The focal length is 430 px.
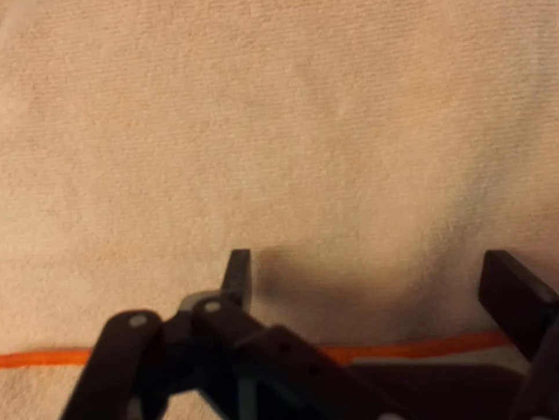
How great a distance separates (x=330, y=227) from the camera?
0.558 feet

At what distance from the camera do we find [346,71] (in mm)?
164

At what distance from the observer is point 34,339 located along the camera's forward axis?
0.190 m

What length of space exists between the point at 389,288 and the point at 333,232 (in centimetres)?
3.1

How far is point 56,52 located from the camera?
17.6cm

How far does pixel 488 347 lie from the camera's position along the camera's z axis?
0.542ft

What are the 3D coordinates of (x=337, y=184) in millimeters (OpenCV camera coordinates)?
(23, -10, 168)

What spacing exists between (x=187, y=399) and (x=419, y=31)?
0.175 meters

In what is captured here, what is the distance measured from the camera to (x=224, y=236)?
0.575 ft

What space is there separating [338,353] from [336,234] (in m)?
0.048

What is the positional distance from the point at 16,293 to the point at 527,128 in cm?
22.0

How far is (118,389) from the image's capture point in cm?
8.5

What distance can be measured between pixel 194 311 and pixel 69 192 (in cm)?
10.1

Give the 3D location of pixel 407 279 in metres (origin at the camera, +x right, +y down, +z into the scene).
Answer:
(0.050, 0.027, 0.169)

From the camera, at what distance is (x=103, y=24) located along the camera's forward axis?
0.568 feet

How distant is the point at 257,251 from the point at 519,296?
0.094 m

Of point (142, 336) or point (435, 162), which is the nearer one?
point (142, 336)

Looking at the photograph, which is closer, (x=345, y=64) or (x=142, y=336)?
(x=142, y=336)

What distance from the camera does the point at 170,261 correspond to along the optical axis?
7.04 inches

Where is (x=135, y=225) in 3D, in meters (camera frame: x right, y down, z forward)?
(-0.060, 0.006, 0.179)

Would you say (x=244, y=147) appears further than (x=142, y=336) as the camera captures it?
Yes
